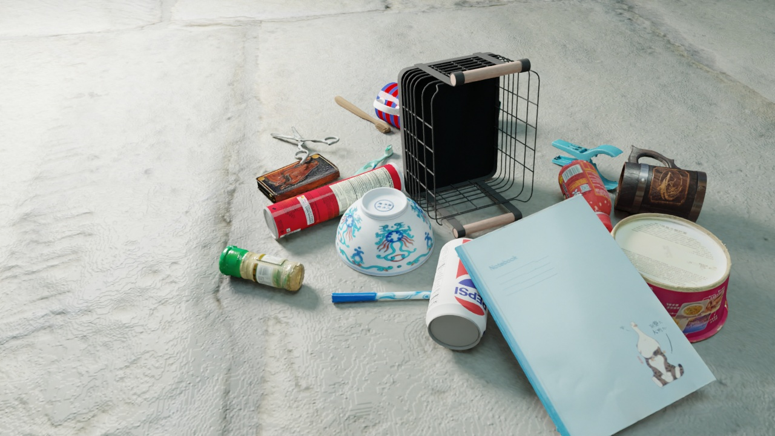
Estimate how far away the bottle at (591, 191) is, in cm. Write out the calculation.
Edges: (571, 162), (610, 232)
True size parallel to the image plane ≈ 11.9 cm
Size in the image = sqrt((610 - 571)^2 + (232 - 162)^2) = 80 px
Focal length ≈ 560 px
Distance = focal length * true size / size in the image = 560 * 11.9 / 80 = 83.3 cm
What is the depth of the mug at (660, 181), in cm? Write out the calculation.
Edges: (619, 177), (704, 198)
True size parallel to the image plane ≈ 13.0 cm
Size in the image = sqrt((704 - 619)^2 + (198 - 177)^2) = 88 px
Distance = focal length * true size / size in the image = 560 * 13.0 / 88 = 82.7 cm
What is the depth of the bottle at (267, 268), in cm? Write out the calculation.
Edges: (220, 257), (303, 278)
True size parallel to the image plane ≈ 11.5 cm
Size in the image = sqrt((303 - 220)^2 + (278 - 257)^2) = 86 px
Distance = focal length * true size / size in the image = 560 * 11.5 / 86 = 74.9 cm
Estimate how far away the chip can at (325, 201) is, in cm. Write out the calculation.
Edges: (267, 225), (399, 173)
True size parallel to the image plane ≈ 21.7 cm
Size in the image = sqrt((399 - 267)^2 + (225 - 173)^2) = 142 px
Distance = focal length * true size / size in the image = 560 * 21.7 / 142 = 85.6 cm
